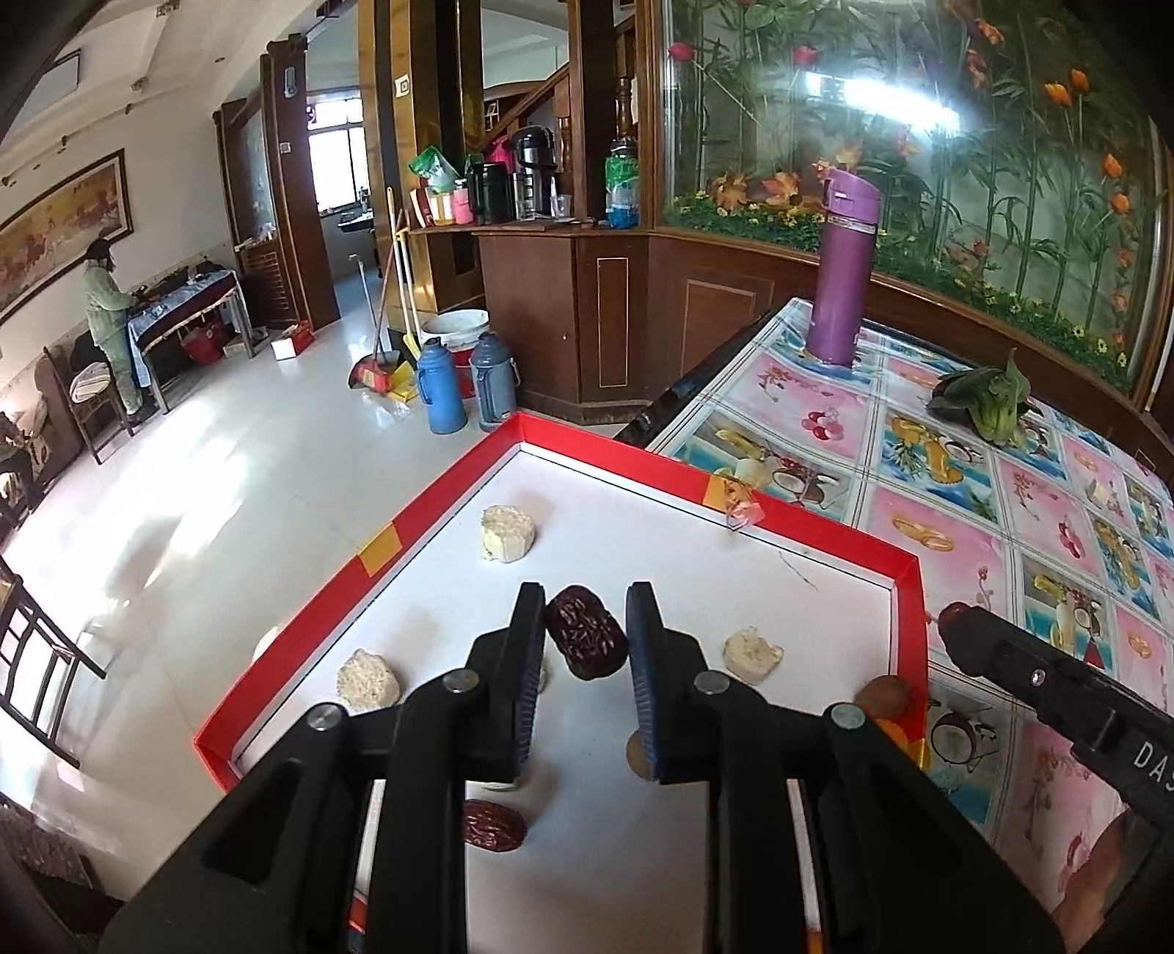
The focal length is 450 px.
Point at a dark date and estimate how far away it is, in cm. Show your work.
Position in the image: (588, 637)
Opposite edges: (558, 649), (612, 617)
Apparent span = sqrt((612 - 558)**2 + (649 - 617)**2) = 63 px
Actual span ~ 1.7 cm
Distance = focal length * actual span / apparent span = 450 * 1.7 / 63 = 12.1 cm
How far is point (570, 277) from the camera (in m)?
1.34
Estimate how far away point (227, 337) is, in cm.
277.4
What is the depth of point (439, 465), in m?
1.56
